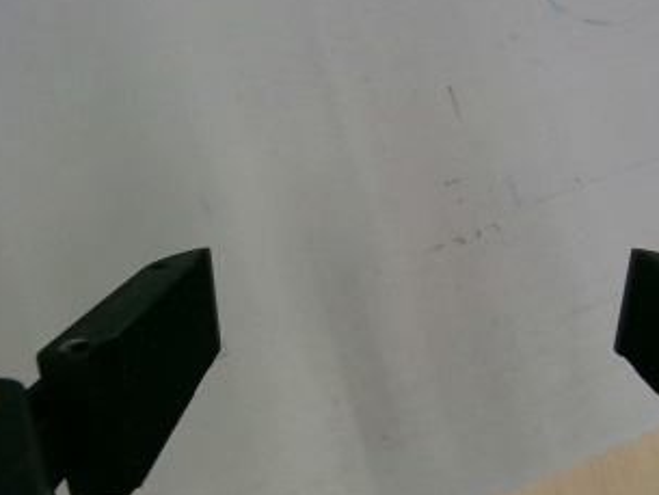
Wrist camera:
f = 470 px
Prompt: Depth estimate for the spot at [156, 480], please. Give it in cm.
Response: roughly 20.8cm

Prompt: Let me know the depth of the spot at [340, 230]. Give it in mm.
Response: roughly 215mm

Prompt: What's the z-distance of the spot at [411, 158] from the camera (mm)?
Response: roughly 217mm

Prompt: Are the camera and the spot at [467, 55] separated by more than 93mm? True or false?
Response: true

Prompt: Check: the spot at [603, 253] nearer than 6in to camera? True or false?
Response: false

